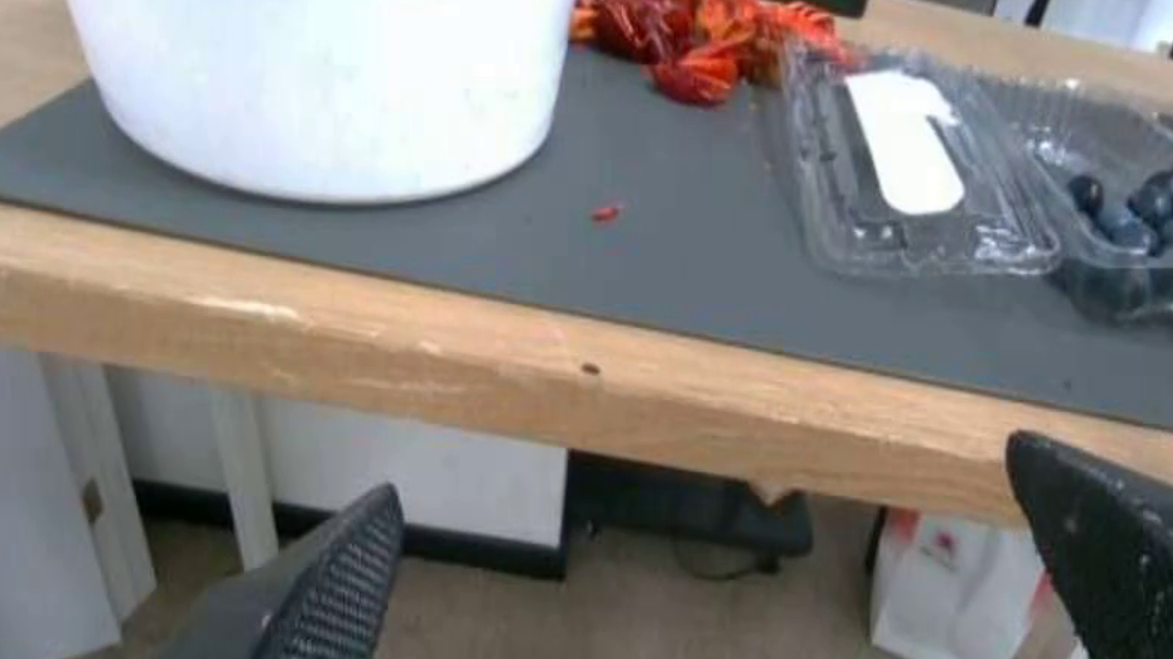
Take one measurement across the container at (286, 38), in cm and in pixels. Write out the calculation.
Real size ≈ 17.5 cm
Opposite edges: (80, 38), (565, 38)
Size in the image = 565 − 80 = 485 px
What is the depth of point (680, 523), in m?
1.268
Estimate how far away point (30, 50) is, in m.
0.322
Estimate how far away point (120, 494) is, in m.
1.017
